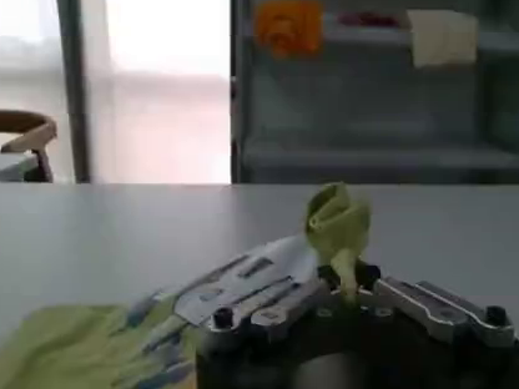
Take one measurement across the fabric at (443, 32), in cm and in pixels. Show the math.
True span ≈ 15.0 cm
Opposite edges: (443, 10), (443, 64)
Apparent span = 64 − 10 = 54 px
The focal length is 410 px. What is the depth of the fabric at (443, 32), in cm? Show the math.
Distance = focal length × true span ÷ apparent span = 410 × 15.0 ÷ 54 = 113.9 cm
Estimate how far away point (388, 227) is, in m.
0.507
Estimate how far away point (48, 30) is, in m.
1.601
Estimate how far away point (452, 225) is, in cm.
52.5
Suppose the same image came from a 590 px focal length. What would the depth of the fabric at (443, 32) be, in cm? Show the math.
Distance = focal length × true span ÷ apparent span = 590 × 15.0 ÷ 54 = 163.9 cm
